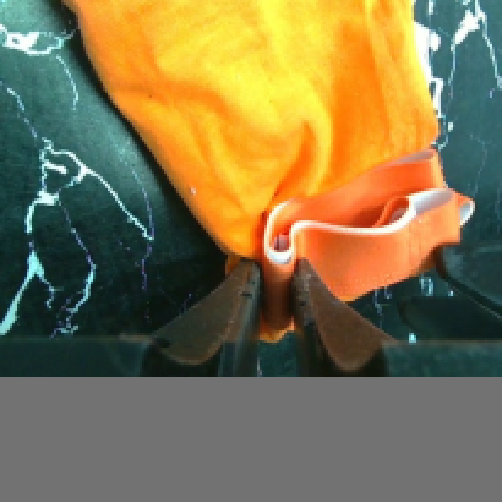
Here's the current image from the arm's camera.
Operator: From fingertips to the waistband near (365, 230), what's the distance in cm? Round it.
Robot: 3
